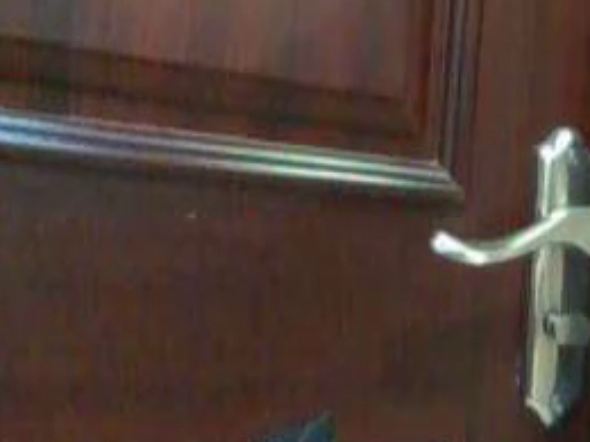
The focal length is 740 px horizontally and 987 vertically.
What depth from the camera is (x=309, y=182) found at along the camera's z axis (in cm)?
44.0

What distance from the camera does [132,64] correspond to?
0.426 meters

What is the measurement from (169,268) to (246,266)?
0.041m

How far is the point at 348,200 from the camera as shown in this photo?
17.44 inches

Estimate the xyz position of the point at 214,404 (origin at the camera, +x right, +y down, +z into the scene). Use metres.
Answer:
(-0.042, 0.078, 0.444)

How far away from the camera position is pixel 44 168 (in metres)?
0.424

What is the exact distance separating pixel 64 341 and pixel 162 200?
74 millimetres

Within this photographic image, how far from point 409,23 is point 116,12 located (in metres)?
0.162

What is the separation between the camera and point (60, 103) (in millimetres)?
423

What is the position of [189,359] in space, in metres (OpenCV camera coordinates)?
(-0.055, 0.058, 0.440)

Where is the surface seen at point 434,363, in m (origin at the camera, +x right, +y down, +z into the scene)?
(0.088, 0.067, 0.456)

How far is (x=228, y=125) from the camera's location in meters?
0.434

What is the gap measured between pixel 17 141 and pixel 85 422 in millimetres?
117

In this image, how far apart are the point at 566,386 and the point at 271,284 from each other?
0.195 metres

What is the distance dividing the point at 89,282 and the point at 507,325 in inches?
9.64

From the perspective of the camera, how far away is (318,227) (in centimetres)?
44.2

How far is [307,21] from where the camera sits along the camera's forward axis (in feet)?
1.426

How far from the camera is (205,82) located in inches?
16.96
